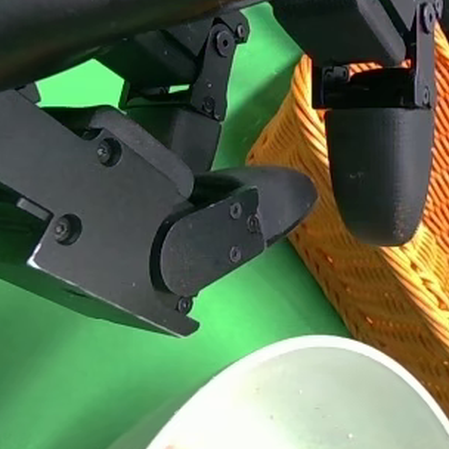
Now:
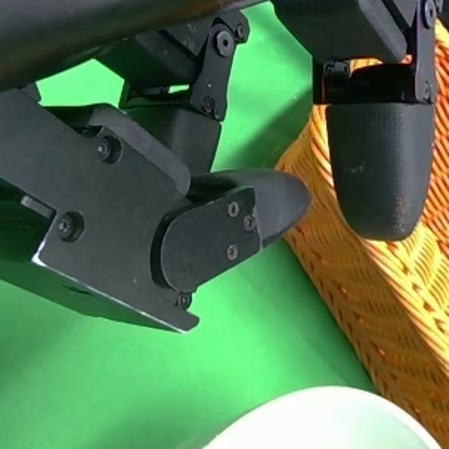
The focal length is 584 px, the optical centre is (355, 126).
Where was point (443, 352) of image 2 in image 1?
[432, 311]
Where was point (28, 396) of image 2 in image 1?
[16, 363]
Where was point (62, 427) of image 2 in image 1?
[52, 394]
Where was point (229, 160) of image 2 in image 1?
hidden
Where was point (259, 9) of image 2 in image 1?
out of view
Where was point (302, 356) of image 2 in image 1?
[290, 326]
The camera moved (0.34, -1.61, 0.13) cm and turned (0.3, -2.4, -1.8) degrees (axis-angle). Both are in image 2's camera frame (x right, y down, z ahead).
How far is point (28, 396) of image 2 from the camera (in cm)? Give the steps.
Match in image 1: (16, 363)
Lens distortion: too large to triangulate
Estimated depth ~ 20.8 cm
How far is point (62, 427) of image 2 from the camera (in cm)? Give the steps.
Match in image 1: (52, 394)
Lens distortion: too large to triangulate
Estimated depth ~ 21.3 cm
